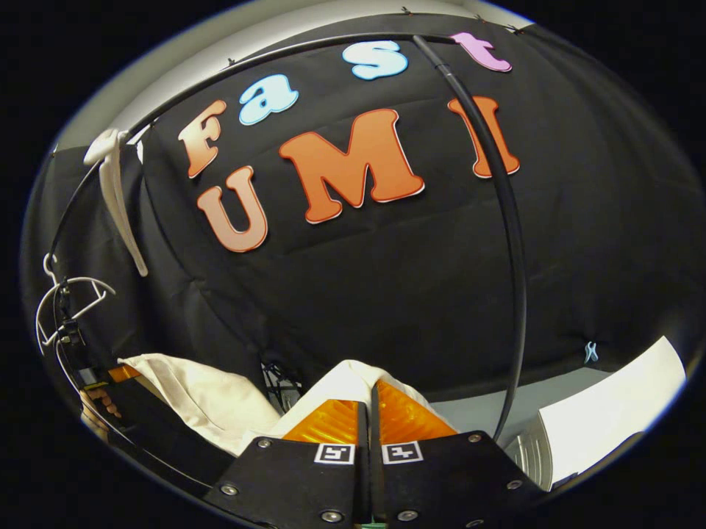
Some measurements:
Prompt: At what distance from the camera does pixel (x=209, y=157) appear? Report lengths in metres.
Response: About 0.709m.

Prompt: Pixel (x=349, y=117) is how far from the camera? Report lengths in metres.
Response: About 0.570m.

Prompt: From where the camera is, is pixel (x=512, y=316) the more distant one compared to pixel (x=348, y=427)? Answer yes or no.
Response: Yes.

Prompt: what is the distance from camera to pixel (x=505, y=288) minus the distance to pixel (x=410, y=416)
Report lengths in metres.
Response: About 0.573m.

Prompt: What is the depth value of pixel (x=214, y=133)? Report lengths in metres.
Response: About 0.675m.

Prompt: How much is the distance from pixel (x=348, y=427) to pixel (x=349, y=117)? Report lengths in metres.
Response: About 0.761m.

